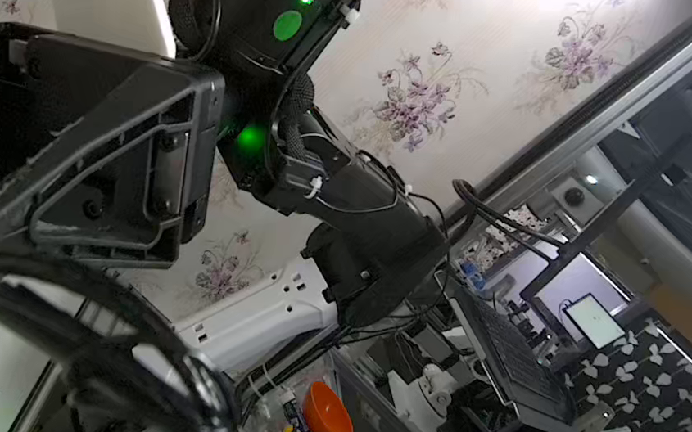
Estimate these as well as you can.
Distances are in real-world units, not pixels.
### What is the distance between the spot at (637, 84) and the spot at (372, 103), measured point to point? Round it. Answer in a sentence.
It's about 33 centimetres.

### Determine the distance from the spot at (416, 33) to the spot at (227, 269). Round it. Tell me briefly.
approx 43 centimetres

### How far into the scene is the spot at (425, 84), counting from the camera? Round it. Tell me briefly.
Close to 78 centimetres.

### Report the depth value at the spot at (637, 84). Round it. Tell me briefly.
78 centimetres.

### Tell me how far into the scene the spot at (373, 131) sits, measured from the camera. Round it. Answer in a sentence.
The spot at (373, 131) sits about 80 centimetres away.

